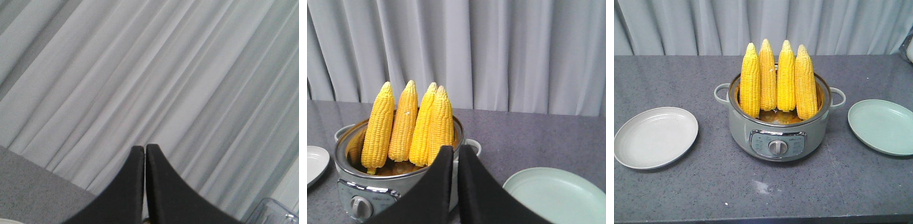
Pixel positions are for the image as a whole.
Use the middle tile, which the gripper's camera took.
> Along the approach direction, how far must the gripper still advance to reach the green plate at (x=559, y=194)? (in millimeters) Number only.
256
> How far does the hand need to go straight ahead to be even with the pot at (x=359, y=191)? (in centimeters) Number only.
17.8
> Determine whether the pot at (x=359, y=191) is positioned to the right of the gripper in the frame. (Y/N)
N.
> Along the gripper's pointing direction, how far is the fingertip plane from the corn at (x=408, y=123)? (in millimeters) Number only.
342
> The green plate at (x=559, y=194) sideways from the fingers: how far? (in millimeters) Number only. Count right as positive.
203
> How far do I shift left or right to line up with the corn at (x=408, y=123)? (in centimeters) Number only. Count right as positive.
-9.8
